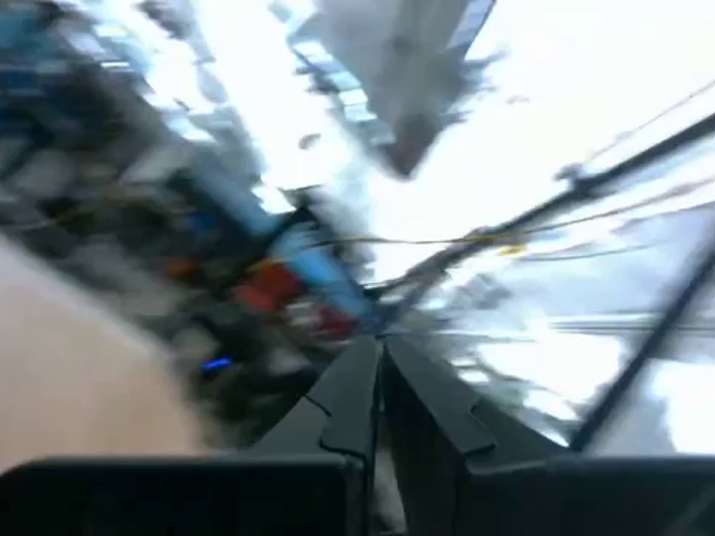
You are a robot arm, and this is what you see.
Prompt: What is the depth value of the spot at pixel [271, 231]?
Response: around 122.4 cm

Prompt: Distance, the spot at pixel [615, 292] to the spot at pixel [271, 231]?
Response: around 273.0 cm

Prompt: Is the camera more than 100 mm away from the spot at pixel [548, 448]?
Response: no

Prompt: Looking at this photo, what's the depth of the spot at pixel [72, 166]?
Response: around 423.6 cm

